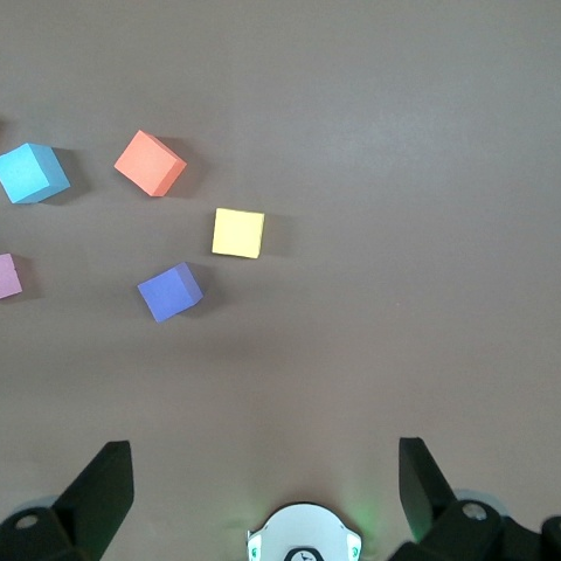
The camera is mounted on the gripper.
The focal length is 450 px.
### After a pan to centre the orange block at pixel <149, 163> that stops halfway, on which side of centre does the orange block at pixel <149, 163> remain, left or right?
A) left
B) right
A) left

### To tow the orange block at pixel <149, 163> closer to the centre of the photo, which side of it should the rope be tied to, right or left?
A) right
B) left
A) right

